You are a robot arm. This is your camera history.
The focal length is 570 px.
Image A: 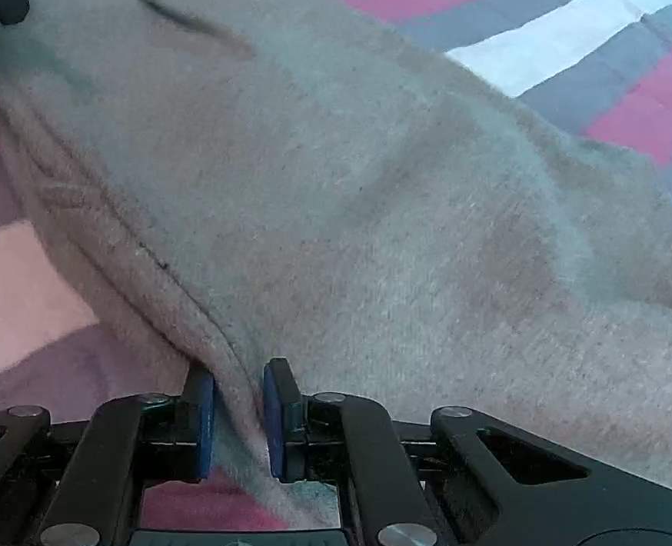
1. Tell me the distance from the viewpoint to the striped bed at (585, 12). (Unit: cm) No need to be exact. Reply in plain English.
I'd say 42 centimeters.
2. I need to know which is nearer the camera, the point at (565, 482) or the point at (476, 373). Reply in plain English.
The point at (565, 482) sits closer.
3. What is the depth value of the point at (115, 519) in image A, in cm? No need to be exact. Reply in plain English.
Depth: 6 centimeters.
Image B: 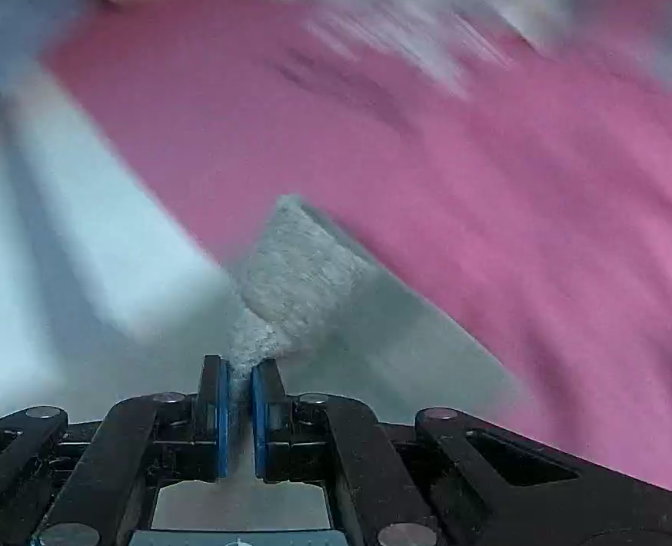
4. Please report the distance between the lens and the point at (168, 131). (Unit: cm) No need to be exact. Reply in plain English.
It's roughly 40 centimeters from the lens.
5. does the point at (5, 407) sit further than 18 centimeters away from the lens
Yep
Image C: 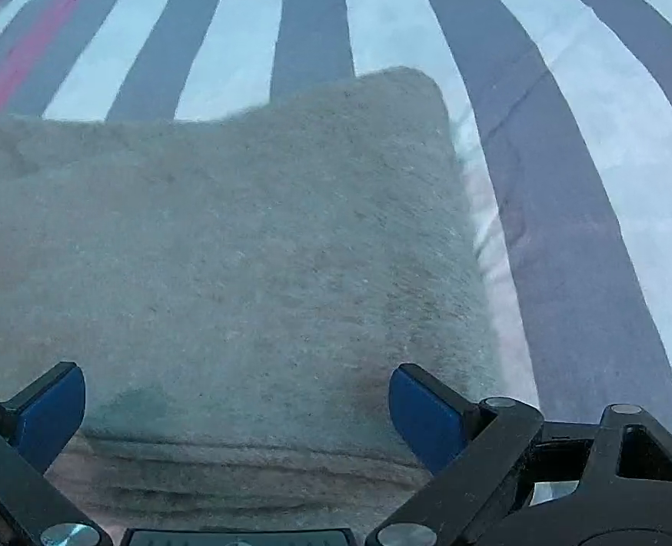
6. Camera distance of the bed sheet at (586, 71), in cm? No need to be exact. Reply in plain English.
Close to 27 centimeters.
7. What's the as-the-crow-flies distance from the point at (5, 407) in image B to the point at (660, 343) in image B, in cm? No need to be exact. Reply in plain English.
Around 31 centimeters, point to point.
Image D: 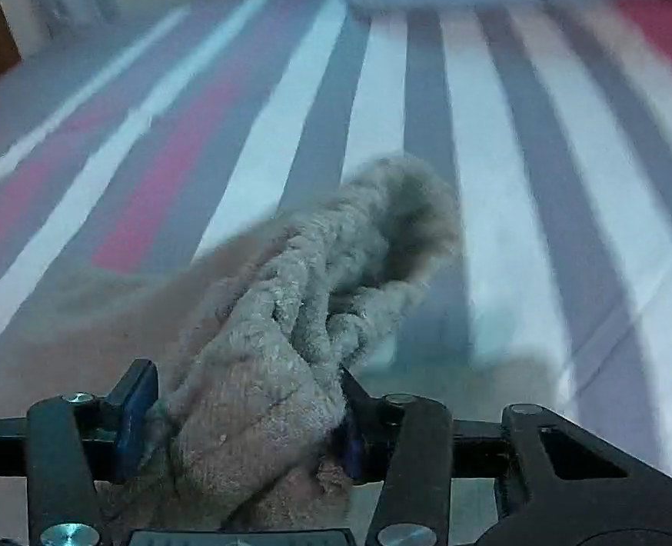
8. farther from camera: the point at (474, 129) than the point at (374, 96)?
Nope
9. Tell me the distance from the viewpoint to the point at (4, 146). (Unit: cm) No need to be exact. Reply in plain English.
77 centimeters or so.
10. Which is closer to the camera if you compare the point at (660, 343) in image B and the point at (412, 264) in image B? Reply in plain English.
The nearer one is the point at (660, 343) in image B.
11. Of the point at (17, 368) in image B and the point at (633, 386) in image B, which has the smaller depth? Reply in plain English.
Pretty sure it's the point at (633, 386) in image B.
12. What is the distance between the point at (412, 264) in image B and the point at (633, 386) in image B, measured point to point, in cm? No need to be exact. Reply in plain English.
I get 11 centimeters.
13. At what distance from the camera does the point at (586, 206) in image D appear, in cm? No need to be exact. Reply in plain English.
The depth is 41 centimeters.
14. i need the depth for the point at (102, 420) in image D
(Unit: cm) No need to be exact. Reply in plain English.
Depth: 10 centimeters.
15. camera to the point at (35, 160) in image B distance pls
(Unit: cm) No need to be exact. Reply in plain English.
I'd say 46 centimeters.
